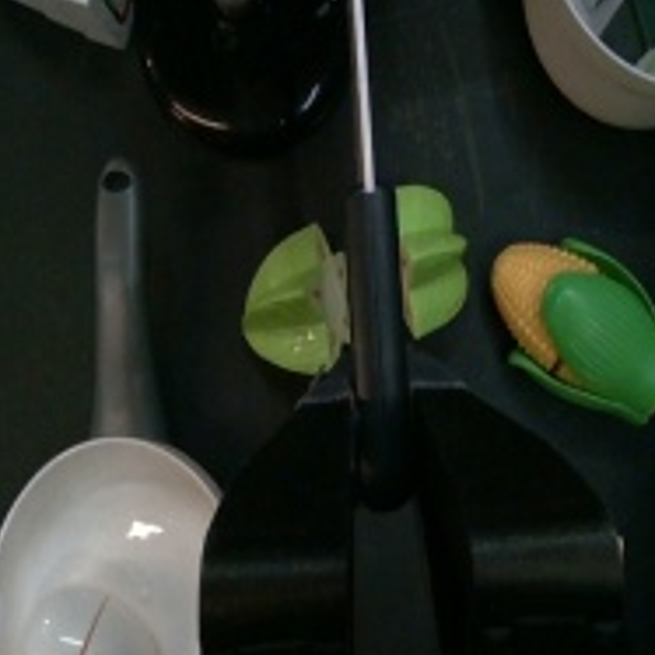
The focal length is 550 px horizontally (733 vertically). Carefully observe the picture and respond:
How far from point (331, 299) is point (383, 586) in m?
0.101

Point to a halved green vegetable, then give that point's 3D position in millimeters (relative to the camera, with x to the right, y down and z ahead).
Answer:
(299, 306), at (-11, -6, 225)

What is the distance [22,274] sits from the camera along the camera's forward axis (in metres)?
0.276

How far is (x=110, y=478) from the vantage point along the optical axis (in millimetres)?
243

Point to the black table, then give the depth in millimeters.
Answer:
(8, 285), 276 millimeters

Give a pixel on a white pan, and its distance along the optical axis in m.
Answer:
(99, 583), 0.250 m

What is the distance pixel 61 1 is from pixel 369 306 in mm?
220

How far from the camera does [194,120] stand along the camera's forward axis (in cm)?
26.2

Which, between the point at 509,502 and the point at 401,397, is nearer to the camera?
the point at 509,502

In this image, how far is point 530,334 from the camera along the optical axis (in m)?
0.227

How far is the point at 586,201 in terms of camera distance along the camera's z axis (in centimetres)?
25.5

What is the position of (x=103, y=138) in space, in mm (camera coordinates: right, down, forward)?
(-112, -71, 278)

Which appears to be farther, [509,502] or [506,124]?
[506,124]

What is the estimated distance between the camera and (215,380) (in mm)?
263

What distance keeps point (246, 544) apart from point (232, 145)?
211 millimetres

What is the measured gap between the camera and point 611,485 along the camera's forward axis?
0.245 metres

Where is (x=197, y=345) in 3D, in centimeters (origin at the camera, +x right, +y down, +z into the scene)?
(-6.2, 0.6, 26.5)

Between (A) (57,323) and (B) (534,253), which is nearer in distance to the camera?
(B) (534,253)

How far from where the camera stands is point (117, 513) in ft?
0.820

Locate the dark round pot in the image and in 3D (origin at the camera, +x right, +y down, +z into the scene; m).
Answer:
(236, 40), at (-0.043, -0.102, 0.259)

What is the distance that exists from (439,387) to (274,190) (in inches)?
6.82
